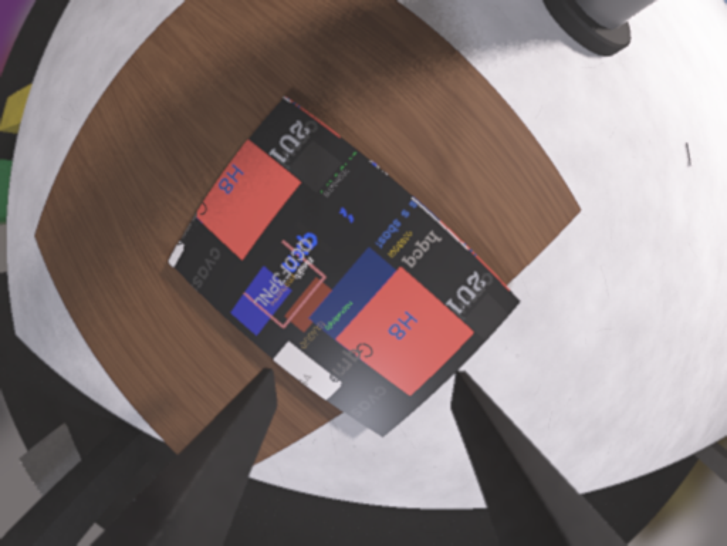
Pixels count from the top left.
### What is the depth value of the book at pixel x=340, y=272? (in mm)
Depth: 157 millimeters.

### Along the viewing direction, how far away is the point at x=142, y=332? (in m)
It's about 0.186 meters away.

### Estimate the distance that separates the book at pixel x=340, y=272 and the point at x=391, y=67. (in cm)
Roughly 13.1 centimeters in a straight line.

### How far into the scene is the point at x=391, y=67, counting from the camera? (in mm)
I'd estimate 150 millimeters.

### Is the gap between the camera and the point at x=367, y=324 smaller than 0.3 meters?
Yes

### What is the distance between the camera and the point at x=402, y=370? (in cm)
Depth: 16.6 centimeters.

